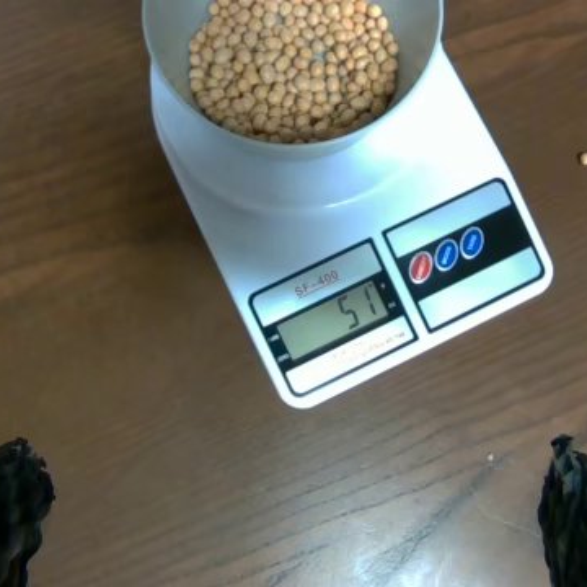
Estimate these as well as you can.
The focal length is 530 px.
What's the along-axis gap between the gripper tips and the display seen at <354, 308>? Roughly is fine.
6 inches
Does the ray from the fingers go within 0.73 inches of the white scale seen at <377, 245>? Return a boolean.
False
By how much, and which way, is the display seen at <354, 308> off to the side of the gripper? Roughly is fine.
Right by 1 inch
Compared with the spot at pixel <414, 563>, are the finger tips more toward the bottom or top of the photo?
Top
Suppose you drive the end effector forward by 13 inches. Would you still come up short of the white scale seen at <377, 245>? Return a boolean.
False
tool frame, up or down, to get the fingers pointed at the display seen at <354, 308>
Down
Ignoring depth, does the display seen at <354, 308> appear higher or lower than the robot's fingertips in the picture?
Higher
